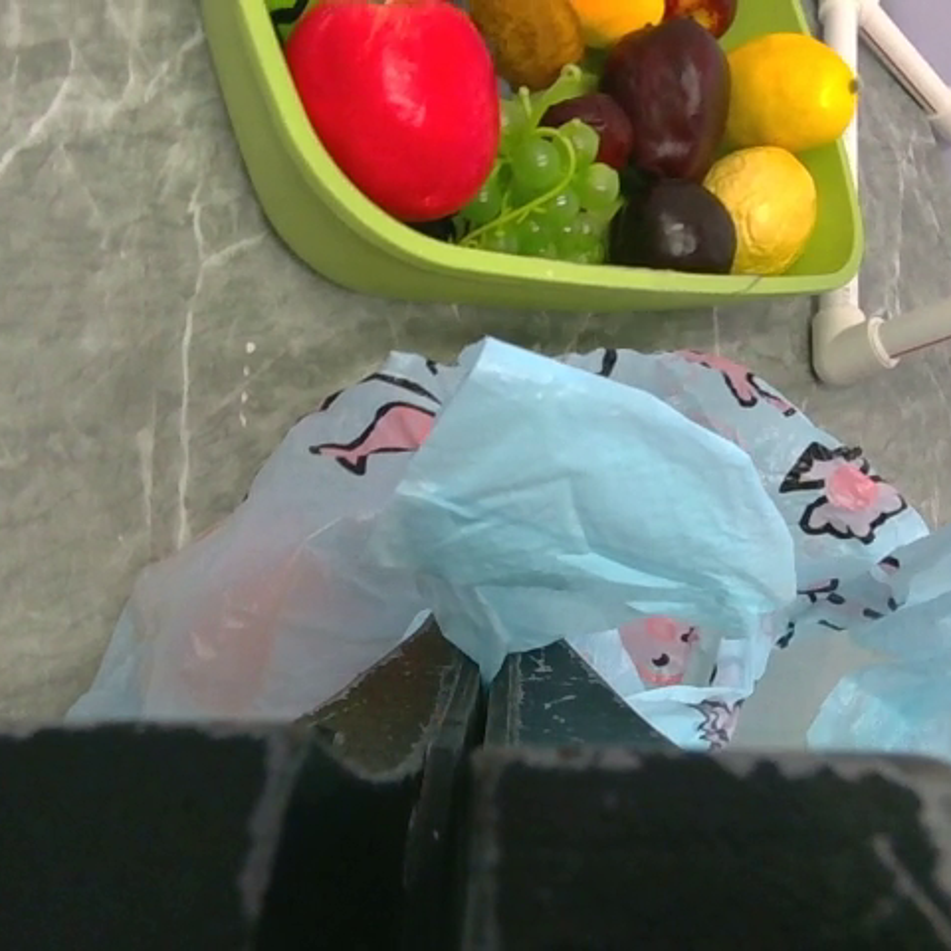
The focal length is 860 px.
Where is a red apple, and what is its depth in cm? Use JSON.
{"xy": [391, 68], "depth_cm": 27.2}
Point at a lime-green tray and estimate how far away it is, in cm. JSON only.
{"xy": [357, 246], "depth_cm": 30.1}
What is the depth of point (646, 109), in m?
0.44
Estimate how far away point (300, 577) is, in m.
0.21
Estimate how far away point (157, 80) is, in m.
0.33
